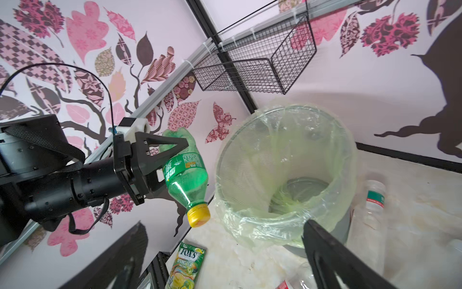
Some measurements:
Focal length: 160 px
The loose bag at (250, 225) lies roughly 17 cm from the fingertips.
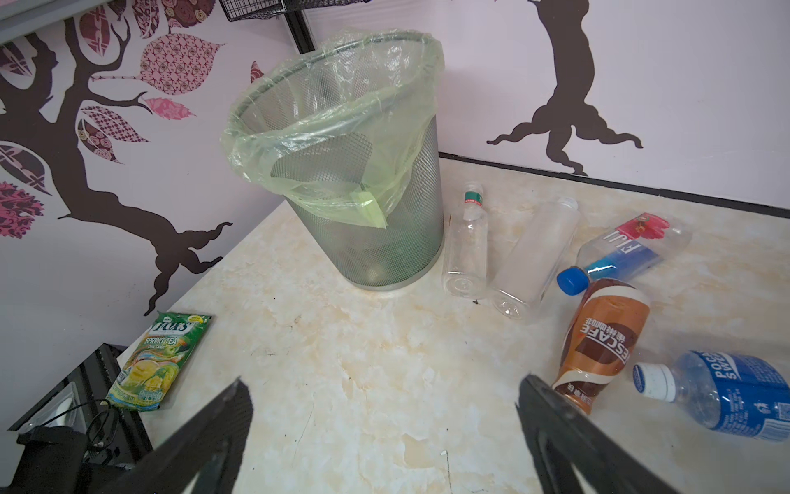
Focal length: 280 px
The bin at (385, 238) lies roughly 28 cm from the fingertips.
